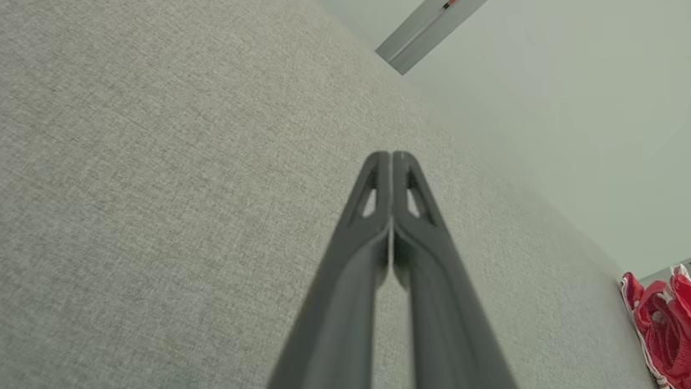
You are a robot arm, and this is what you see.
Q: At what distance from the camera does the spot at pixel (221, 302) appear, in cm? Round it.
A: 20 centimetres
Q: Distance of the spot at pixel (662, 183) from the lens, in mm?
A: 892 millimetres
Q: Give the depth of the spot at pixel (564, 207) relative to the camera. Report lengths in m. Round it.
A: 0.98 metres
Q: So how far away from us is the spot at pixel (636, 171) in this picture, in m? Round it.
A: 0.88 metres
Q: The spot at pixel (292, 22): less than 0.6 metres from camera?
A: yes
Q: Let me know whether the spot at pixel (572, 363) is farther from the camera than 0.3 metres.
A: yes
